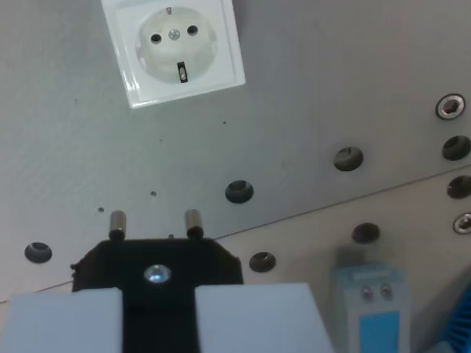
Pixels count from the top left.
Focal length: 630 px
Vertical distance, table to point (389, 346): 0.041 m
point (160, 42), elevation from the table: 0.033 m
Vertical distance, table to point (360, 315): 0.040 m
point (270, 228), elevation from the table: 0.000 m
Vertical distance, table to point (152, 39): 0.034 m
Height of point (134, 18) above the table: 0.049 m
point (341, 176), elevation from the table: 0.000 m
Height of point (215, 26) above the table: 0.050 m
